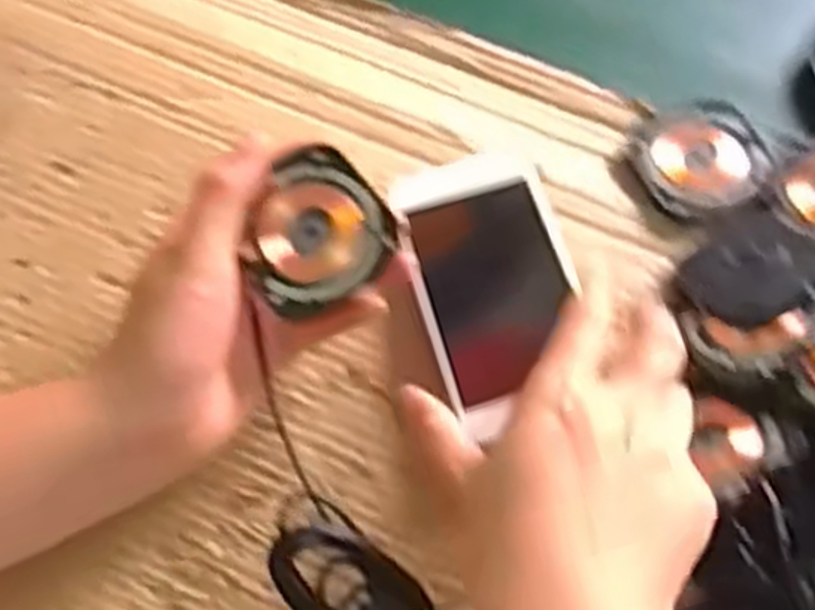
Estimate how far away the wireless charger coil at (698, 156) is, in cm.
51.0
